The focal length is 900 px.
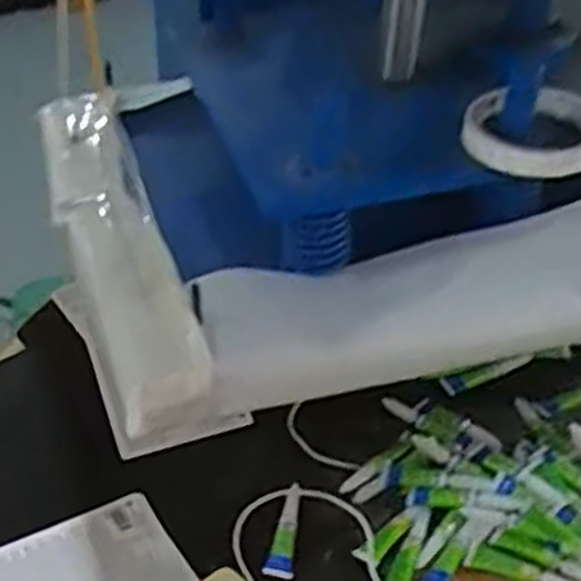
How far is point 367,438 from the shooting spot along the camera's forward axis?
0.764 metres

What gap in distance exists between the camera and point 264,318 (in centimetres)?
60.4

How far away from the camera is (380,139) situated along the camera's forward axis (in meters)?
0.651

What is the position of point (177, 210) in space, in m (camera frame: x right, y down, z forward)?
(-0.086, -0.059, 0.692)

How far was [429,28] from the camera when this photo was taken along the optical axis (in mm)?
783

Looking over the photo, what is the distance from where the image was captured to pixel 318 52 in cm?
75.2

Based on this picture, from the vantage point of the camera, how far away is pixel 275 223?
2.003 feet

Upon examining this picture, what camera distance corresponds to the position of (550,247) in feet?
2.143

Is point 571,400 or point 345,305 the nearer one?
point 345,305

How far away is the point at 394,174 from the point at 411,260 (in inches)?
2.41

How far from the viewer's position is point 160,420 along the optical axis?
58.9 cm

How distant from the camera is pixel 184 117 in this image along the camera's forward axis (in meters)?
0.849

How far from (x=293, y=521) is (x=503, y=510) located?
15.2cm

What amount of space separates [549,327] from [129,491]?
1.083 feet

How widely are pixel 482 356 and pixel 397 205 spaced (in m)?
0.116

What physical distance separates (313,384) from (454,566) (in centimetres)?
17.0

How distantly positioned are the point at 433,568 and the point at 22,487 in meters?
0.328

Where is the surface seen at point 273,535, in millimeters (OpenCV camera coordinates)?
(-11, 180, 651)

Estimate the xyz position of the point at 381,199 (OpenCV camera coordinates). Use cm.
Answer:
(5.8, -5.8, 62.5)
